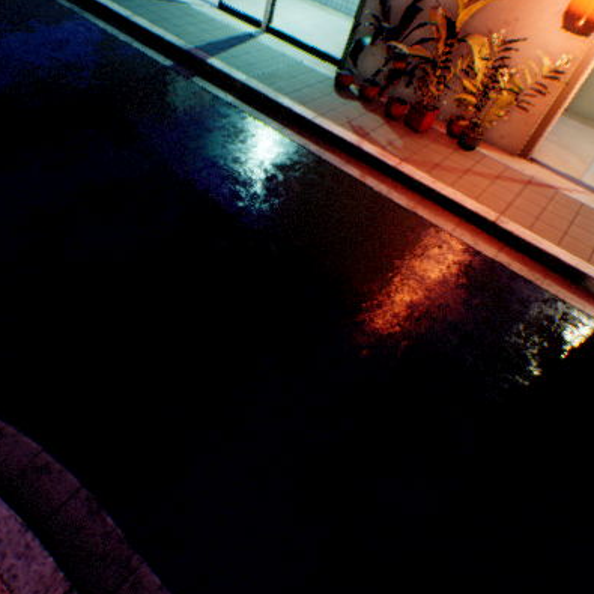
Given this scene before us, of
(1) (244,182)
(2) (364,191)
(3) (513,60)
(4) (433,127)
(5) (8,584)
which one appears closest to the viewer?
(5) (8,584)

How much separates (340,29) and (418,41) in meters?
3.61

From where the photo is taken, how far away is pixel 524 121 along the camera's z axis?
23.4 feet

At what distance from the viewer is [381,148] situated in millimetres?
6689

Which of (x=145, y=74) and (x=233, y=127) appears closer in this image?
(x=233, y=127)

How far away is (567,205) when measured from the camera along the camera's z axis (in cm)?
685

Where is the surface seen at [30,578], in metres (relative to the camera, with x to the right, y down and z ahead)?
(-1.39, 1.44, 2.49)

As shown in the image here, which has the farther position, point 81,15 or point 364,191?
point 81,15

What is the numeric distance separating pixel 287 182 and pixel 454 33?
302 cm

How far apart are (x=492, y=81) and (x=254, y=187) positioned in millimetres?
3619

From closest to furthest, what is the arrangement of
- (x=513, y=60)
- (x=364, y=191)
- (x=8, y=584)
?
(x=8, y=584) < (x=364, y=191) < (x=513, y=60)

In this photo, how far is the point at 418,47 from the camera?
7.35 m

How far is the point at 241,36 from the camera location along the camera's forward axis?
8364 millimetres

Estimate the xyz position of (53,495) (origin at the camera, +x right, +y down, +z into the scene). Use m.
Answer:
(-1.52, 1.21, 2.93)

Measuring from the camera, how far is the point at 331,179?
622cm

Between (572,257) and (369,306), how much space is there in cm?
273

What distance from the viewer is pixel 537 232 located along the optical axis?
243 inches

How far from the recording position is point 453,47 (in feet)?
21.9

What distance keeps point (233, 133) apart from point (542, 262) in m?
4.13

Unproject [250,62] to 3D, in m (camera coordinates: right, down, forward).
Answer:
(-0.80, -3.96, 7.66)

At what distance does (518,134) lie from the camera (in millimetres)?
7271

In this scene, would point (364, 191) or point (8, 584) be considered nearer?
point (8, 584)

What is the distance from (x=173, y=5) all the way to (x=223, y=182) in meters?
5.61
